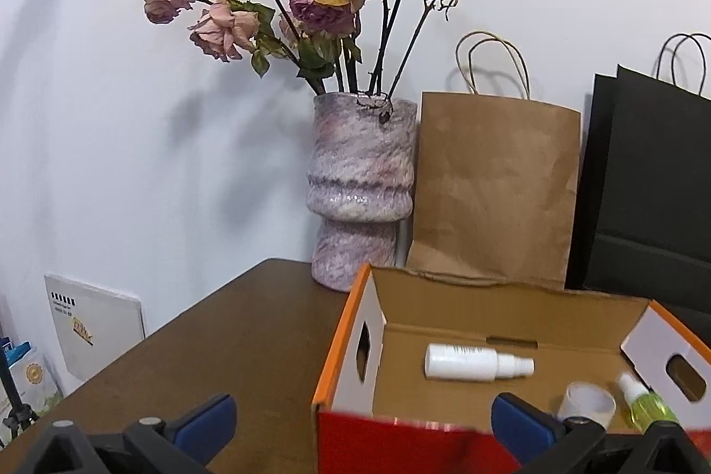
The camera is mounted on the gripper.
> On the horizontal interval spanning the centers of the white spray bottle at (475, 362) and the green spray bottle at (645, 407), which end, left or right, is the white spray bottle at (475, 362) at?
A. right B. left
B. left
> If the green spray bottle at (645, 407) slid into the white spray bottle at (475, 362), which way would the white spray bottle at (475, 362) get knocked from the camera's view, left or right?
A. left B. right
A. left
